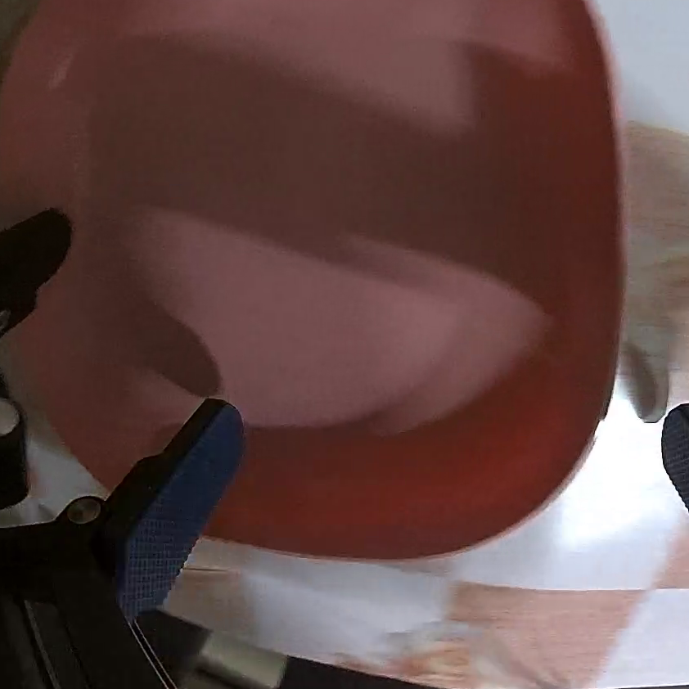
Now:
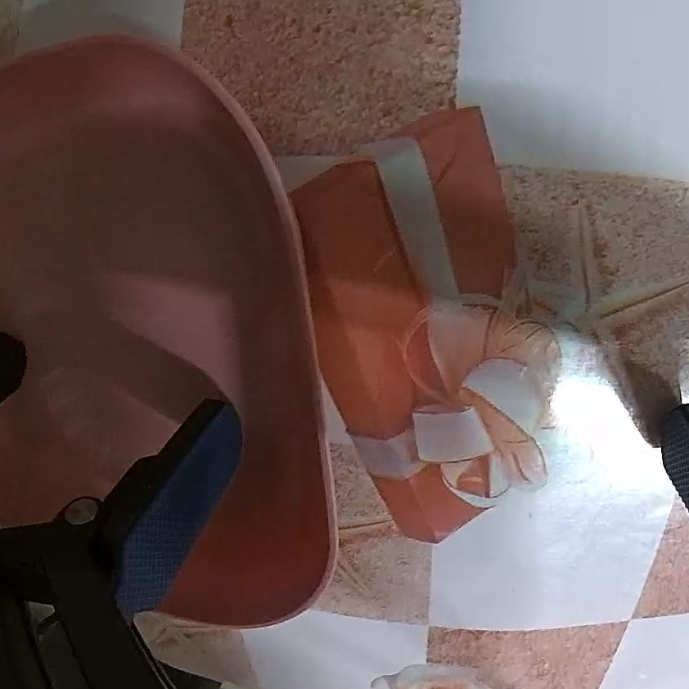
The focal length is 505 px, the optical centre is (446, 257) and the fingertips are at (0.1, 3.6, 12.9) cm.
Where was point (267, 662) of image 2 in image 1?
[270, 615]
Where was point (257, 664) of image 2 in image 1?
[259, 616]
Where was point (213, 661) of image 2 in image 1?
[210, 611]
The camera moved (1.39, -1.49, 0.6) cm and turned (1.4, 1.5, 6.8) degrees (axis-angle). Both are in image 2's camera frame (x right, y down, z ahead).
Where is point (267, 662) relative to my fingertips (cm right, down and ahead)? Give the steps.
Same point in image 1: (270, 615)
Lens distortion: too large to triangulate
Depth ≈ 14.7 cm
Right of the camera ≈ -7.4 cm
Down from the camera ≈ 16.7 cm
From the fingertips = (right, down, depth) − fingertips = (-7.4, 16.7, 14.7) − (0.1, 3.6, 12.9) = (-7.5, 13.1, 1.8) cm
If I closed now, would that point be between the fingertips? no
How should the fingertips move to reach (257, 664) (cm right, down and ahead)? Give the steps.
Same point in image 1: (259, 616)
Lens distortion: too large to triangulate
Depth ≈ 14.8 cm
Right of the camera ≈ -7.9 cm
Down from the camera ≈ 17.1 cm
From the fingertips = (right, down, depth) − fingertips = (-7.9, 17.1, 14.8) − (0.1, 3.6, 12.9) = (-8.0, 13.5, 1.9) cm
If I closed now, would that point be between the fingertips? no
